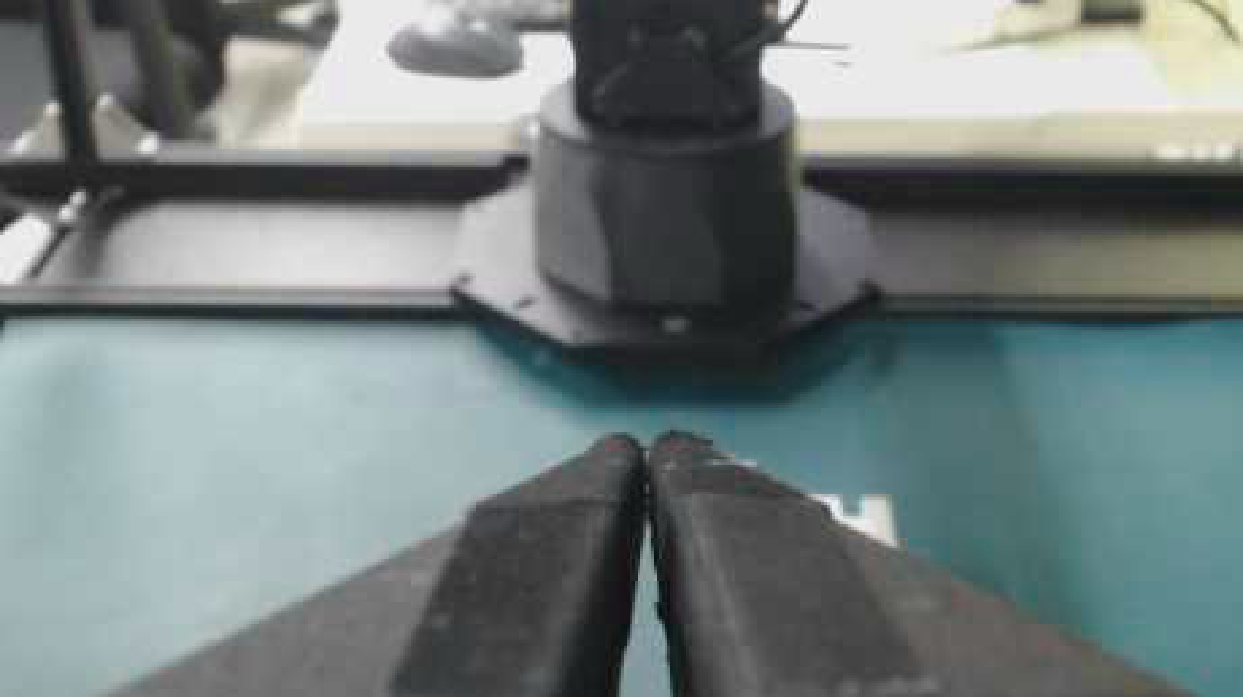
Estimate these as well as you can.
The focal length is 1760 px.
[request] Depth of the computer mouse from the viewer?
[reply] roughly 42.3 inches
